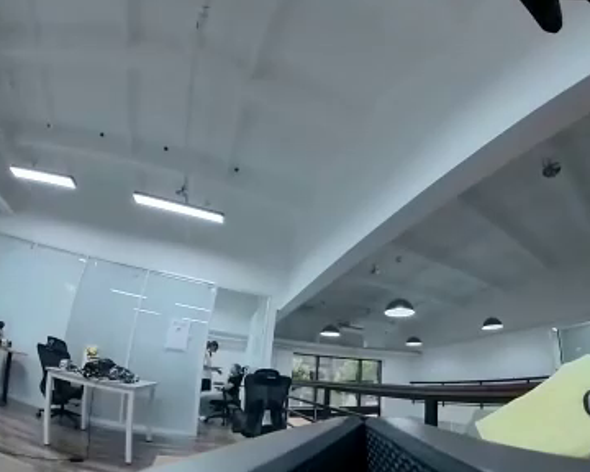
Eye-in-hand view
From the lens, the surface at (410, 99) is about 2.09m away.
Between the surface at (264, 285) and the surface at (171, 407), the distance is 2.42m.
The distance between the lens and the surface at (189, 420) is 2.98m.
